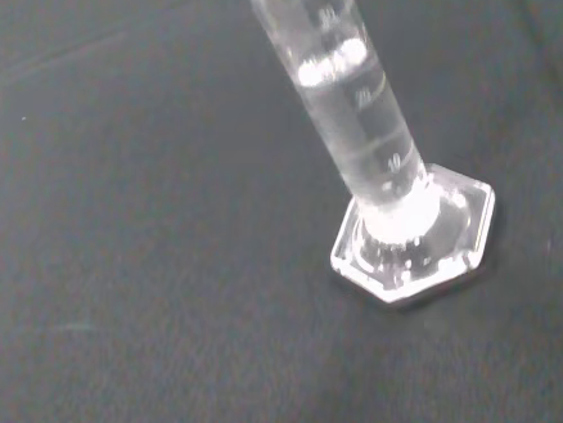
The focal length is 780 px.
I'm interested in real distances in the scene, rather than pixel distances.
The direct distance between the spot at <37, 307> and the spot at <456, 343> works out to 195 mm.
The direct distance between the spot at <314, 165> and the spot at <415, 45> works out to 82 mm.
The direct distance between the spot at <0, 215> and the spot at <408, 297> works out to 251 mm.
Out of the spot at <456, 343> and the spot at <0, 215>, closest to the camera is the spot at <456, 343>.
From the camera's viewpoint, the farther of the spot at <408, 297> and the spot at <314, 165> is the spot at <314, 165>.
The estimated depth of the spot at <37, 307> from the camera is 352 mm.
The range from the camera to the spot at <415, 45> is 370 mm.
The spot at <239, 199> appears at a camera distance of 345 mm.
